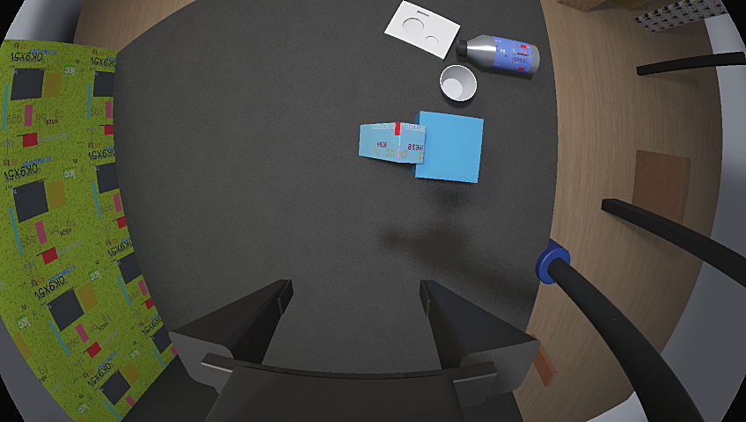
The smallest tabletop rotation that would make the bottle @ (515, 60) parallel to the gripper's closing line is 0 deg.
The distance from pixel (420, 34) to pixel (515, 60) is 17 centimetres.
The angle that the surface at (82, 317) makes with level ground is 90 deg.
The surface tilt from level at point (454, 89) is 0 deg.
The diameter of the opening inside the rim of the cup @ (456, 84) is 6 centimetres.
